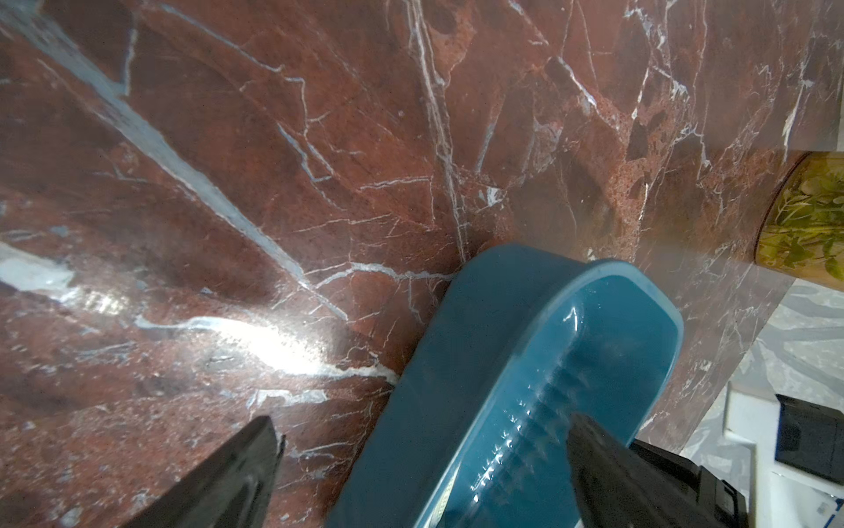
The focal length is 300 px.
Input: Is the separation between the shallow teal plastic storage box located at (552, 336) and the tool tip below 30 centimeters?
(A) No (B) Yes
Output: B
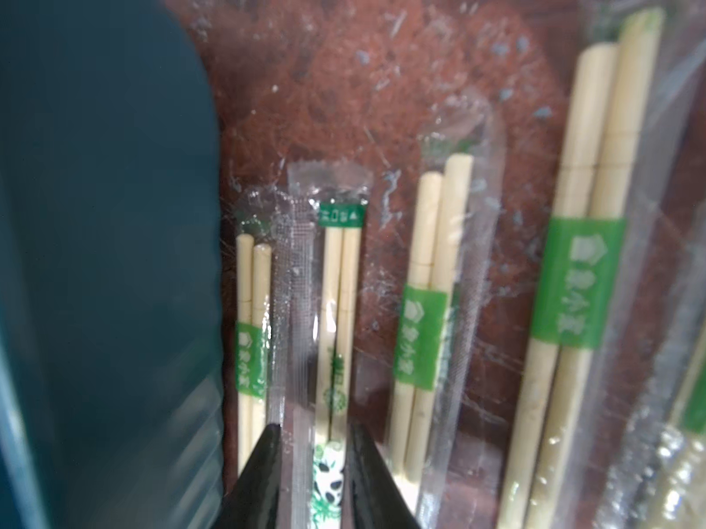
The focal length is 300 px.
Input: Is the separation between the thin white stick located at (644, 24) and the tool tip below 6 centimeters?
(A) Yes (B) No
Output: B
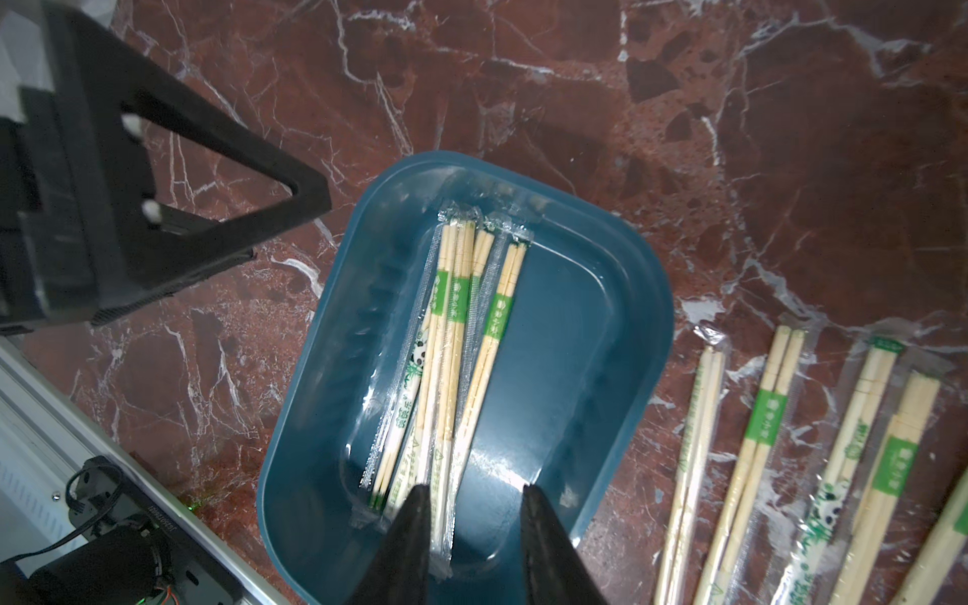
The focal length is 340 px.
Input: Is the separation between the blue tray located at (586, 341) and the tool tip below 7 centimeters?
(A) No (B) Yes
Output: A
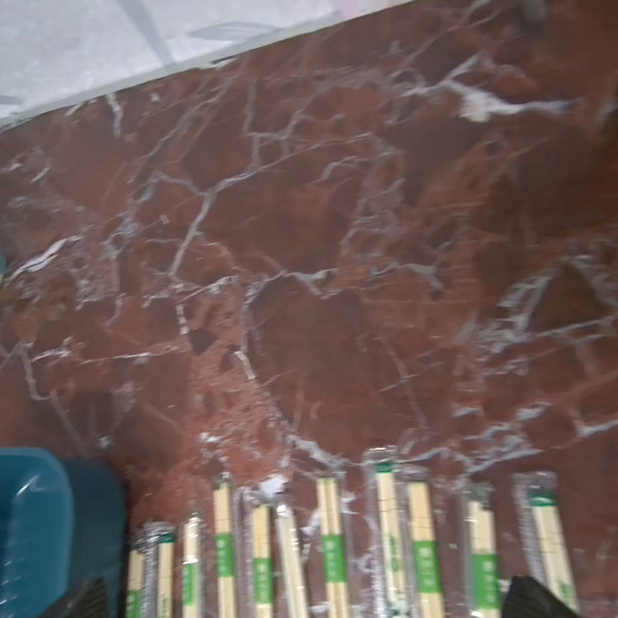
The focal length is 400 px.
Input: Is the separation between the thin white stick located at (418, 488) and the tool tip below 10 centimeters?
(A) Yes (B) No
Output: B
